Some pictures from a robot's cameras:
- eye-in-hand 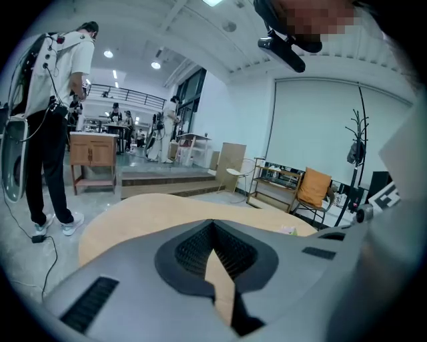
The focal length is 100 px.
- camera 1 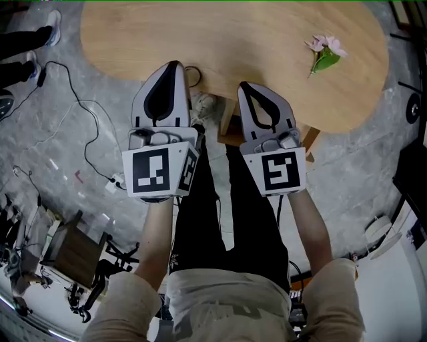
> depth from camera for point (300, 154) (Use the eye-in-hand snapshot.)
1.39 m
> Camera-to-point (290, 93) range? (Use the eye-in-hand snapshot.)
1.38 m
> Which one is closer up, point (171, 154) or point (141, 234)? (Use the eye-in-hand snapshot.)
point (141, 234)
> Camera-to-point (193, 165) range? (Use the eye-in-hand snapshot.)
2.61 m
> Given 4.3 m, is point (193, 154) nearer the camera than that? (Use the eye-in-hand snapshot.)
yes
